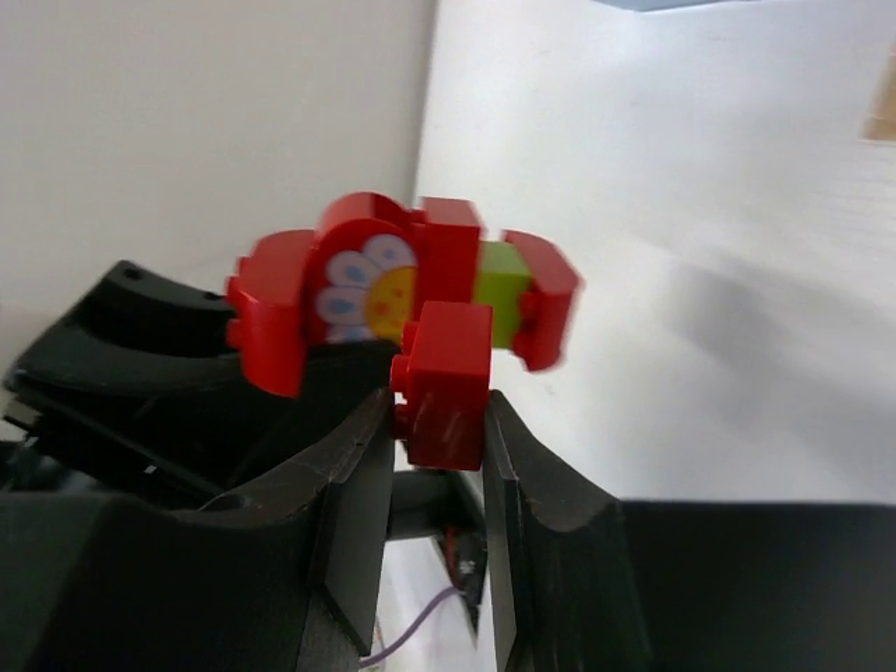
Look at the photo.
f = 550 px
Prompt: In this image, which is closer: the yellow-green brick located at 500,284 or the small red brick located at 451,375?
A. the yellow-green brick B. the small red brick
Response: B

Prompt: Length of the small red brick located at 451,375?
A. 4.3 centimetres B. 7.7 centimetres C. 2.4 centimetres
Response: A

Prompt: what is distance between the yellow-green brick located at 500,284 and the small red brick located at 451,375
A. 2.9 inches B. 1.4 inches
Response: A

